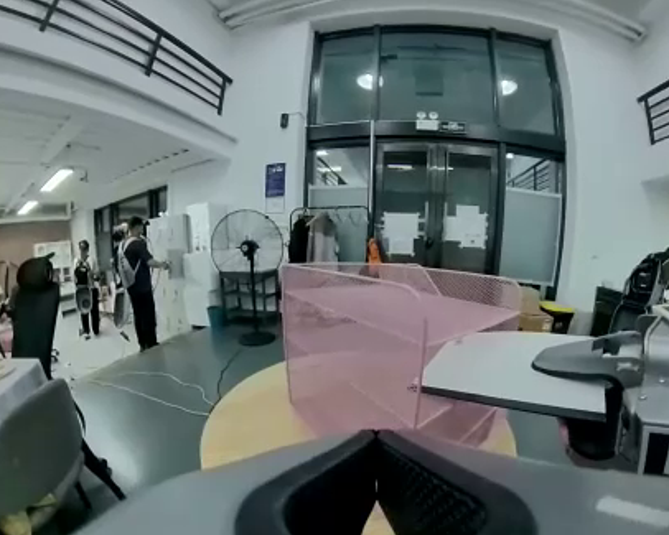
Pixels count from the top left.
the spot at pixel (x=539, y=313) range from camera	210.8 cm
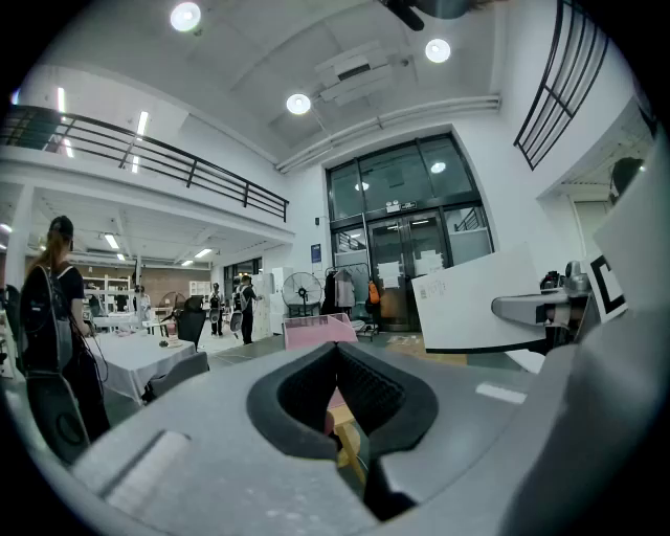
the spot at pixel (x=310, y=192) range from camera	409.7 cm
